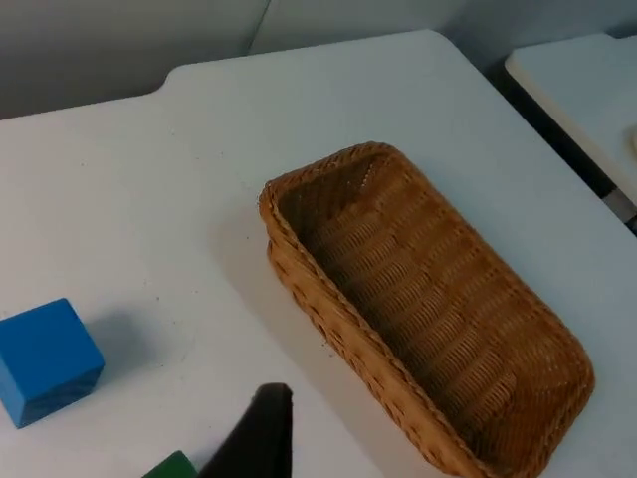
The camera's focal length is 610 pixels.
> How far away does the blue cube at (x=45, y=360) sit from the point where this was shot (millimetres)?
about 361 mm
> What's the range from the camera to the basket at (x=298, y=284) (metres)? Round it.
about 0.51 m
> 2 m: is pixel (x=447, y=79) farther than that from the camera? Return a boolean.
false
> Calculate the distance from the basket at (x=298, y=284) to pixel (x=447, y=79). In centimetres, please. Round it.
about 52 cm
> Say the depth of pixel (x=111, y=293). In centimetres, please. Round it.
about 46 cm
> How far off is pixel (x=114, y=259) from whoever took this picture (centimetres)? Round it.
about 48 cm
